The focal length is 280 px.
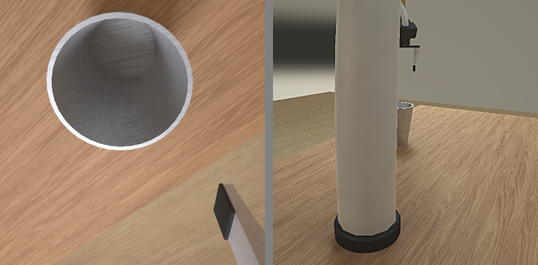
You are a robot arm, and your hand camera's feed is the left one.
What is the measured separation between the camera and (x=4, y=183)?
1.167 ft

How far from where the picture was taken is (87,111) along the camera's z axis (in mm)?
219

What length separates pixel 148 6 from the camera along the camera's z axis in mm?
251

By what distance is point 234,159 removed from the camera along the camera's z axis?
4.125 ft

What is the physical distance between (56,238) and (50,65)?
31.4 centimetres

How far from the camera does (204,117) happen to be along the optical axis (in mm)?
308

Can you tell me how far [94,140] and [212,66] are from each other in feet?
0.485

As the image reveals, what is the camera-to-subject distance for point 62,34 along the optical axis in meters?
0.262

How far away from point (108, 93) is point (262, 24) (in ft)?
0.497

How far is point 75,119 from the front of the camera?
20.2 centimetres

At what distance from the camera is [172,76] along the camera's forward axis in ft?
0.696

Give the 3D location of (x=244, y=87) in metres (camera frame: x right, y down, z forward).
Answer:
(0.112, -0.046, 0.290)

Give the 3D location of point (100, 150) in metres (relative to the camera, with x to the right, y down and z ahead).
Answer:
(-0.037, 0.021, 0.330)

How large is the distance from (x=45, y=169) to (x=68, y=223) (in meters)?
0.097

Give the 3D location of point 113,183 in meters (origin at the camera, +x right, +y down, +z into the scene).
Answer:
(-0.024, 0.064, 0.355)

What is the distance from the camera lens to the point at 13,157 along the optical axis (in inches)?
13.16

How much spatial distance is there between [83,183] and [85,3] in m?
0.207
